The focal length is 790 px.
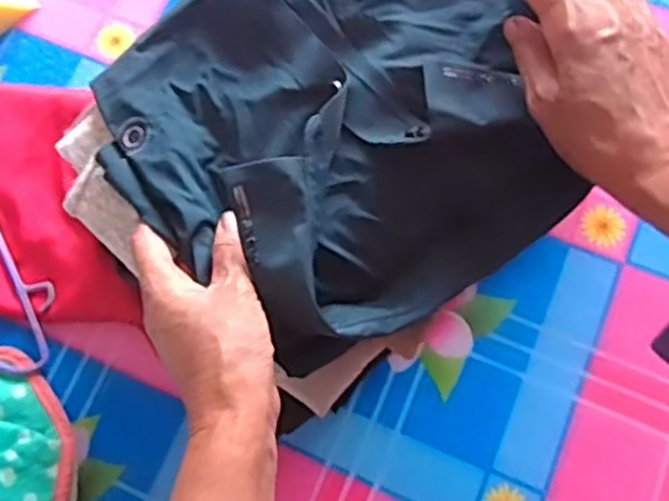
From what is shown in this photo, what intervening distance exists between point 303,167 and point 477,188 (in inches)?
4.23

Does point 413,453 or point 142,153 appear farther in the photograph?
point 413,453

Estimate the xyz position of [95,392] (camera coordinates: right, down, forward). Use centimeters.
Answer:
(-19.6, 11.6, 65.2)

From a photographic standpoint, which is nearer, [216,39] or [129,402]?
[216,39]

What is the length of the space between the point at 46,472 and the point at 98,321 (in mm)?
123

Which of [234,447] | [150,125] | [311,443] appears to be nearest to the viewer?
[234,447]

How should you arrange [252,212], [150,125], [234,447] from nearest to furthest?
[234,447]
[252,212]
[150,125]

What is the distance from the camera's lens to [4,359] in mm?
655

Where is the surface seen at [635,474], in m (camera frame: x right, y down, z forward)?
(0.232, 0.172, 0.634)

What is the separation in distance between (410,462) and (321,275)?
25.3cm

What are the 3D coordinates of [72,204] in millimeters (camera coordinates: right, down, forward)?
(-164, -29, 489)

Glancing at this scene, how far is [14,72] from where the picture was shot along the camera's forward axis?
0.723 meters

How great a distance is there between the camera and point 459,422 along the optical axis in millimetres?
647

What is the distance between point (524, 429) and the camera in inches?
25.32

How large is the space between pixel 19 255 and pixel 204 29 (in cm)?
30.6

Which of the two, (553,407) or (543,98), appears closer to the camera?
(543,98)

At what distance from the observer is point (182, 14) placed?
0.484 metres

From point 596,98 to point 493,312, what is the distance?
1.028ft

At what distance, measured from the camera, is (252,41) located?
47.2 cm

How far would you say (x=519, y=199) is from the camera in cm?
46.5

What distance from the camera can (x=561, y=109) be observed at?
38.8 centimetres

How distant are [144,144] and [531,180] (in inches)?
9.09

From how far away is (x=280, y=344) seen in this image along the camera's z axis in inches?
17.19
